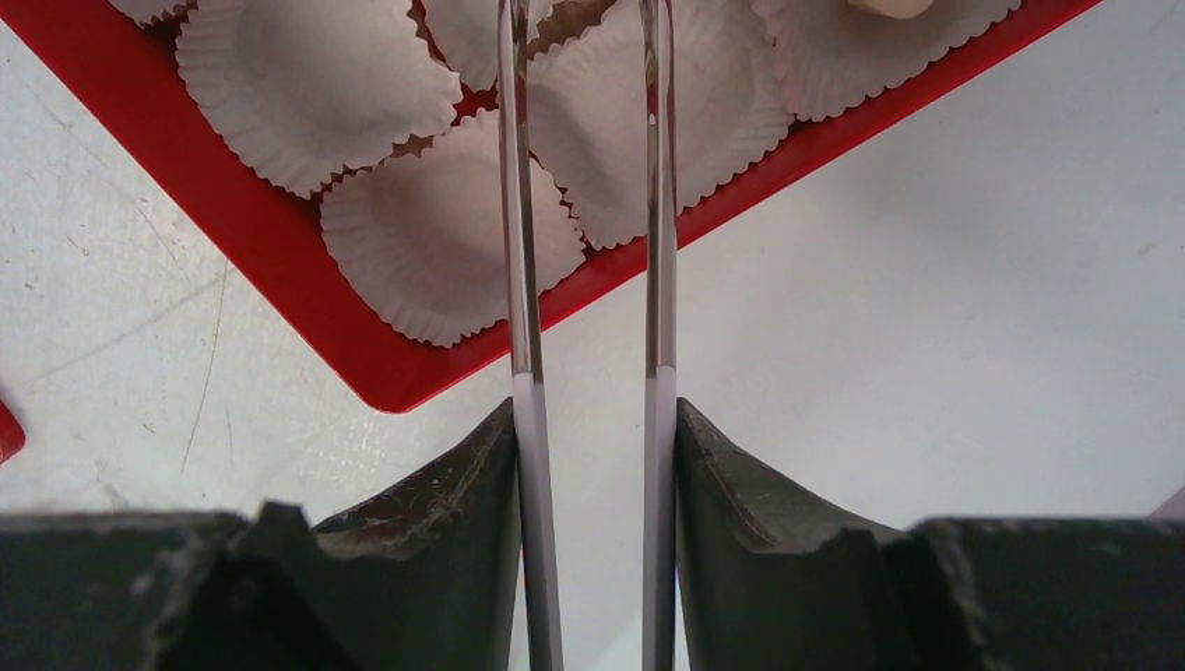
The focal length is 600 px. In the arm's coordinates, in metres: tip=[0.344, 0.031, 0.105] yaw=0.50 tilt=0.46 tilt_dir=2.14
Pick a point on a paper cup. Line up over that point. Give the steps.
Paper cup: pixel (319, 84)
Going straight down, the gripper lands at: (605, 277)
Offset right in the picture ≈ -0.098 m
Offset up in the picture ≈ 0.074 m
Picture right, in the arm's axes = (cos(yaw), sin(yaw)) = (cos(0.50), sin(0.50)) = (0.878, 0.479)
Picture up, in the arm's axes = (-sin(yaw), cos(yaw)) = (-0.479, 0.878)
Move = offset right * picture right + offset up * picture up = -0.098 * (0.878, 0.479) + 0.074 * (-0.479, 0.878) = (-0.121, 0.018) m
New position = tip + move = (0.344, 0.031) + (-0.121, 0.018) = (0.223, 0.049) m
Distance to move = sqrt((-0.121)^2 + 0.018^2) = 0.122 m
Already lined up (within 0.02 m)? 0.122 >= 0.02, so no
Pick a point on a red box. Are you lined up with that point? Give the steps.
Red box: pixel (109, 59)
Going straight down, the gripper lands at: (605, 277)
Offset right in the picture ≈ -0.139 m
Offset up in the picture ≈ 0.082 m
Picture right, in the arm's axes = (cos(yaw), sin(yaw)) = (cos(0.50), sin(0.50)) = (0.878, 0.479)
Picture up, in the arm's axes = (-sin(yaw), cos(yaw)) = (-0.479, 0.878)
Move = offset right * picture right + offset up * picture up = -0.139 * (0.878, 0.479) + 0.082 * (-0.479, 0.878) = (-0.161, 0.005) m
New position = tip + move = (0.344, 0.031) + (-0.161, 0.005) = (0.183, 0.036) m
Distance to move = sqrt((-0.161)^2 + 0.005^2) = 0.161 m
Lined up (within 0.02 m)? 0.161 >= 0.02, so no
